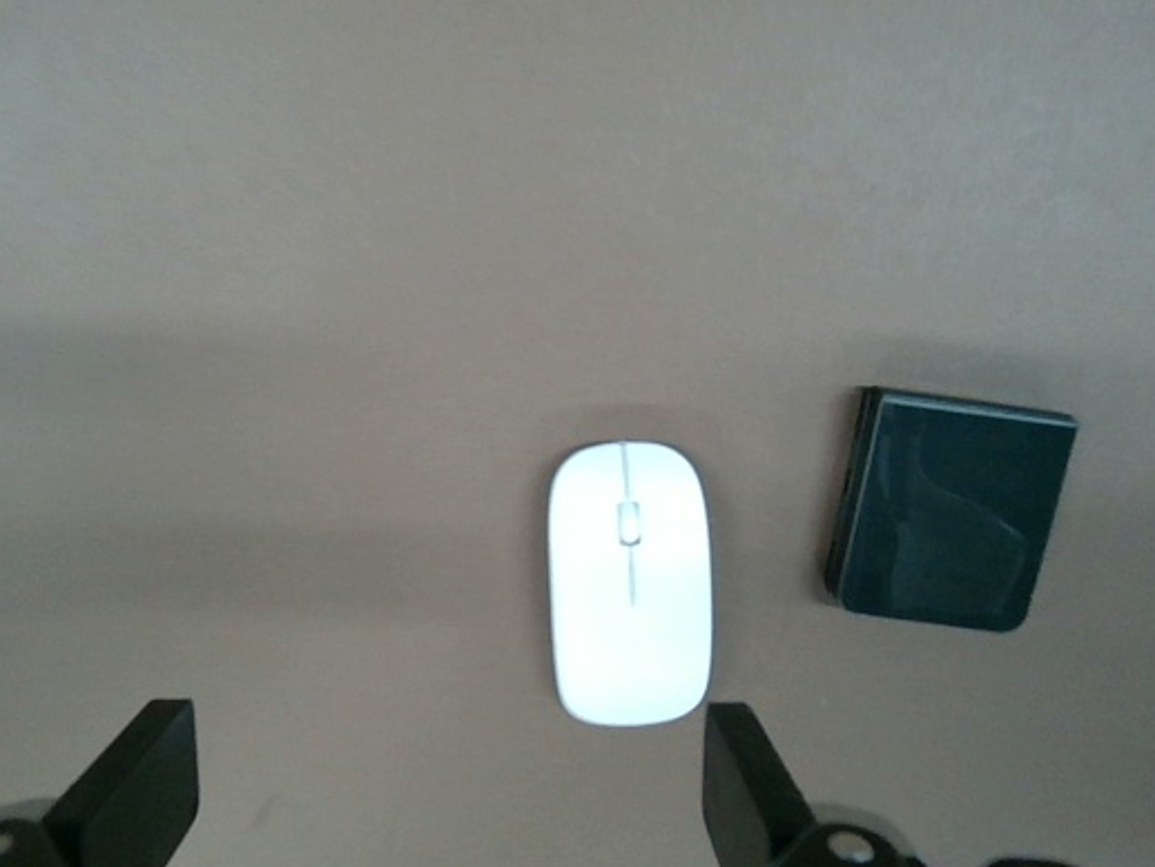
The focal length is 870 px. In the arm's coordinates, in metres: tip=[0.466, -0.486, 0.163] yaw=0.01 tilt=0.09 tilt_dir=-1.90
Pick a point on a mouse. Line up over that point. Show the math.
Mouse: pixel (629, 585)
Spot straight below the gripper: (490, 511)
Error right in the image ≈ 0.051 m
Error up in the image ≈ -0.023 m
Image right, in the arm's axes = (cos(yaw), sin(yaw)) = (cos(0.01), sin(0.01)) = (1.000, 0.010)
Image up, in the arm's axes = (-sin(yaw), cos(yaw)) = (-0.010, 1.000)
Move = error right × image right + error up × image up = 0.051 × (1.000, 0.010) + (-0.023) × (-0.010, 1.000) = (0.051, -0.022) m
Target = tip + move = (0.466, -0.486) + (0.051, -0.022) = (0.517, -0.508) m
Length of the move = √(0.051² + (-0.022)²) = 0.056 m
Lined up already (within 0.02 m)? 0.056 ≥ 0.02, so no
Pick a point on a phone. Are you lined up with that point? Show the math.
Phone: pixel (948, 509)
Spot straight below the gripper: (490, 511)
Error right in the image ≈ 0.169 m
Error up in the image ≈ 0.001 m
Image right, in the arm's axes = (cos(yaw), sin(yaw)) = (cos(0.01), sin(0.01)) = (1.000, 0.010)
Image up, in the arm's axes = (-sin(yaw), cos(yaw)) = (-0.010, 1.000)
Move = error right × image right + error up × image up = 0.169 × (1.000, 0.010) + 0.001 × (-0.010, 1.000) = (0.169, 0.003) m
Target = tip + move = (0.466, -0.486) + (0.169, 0.003) = (0.635, -0.483) m
Length of the move = √(0.169² + 0.003²) = 0.169 m
Lined up (within 0.02 m)? 0.169 ≥ 0.02, so no
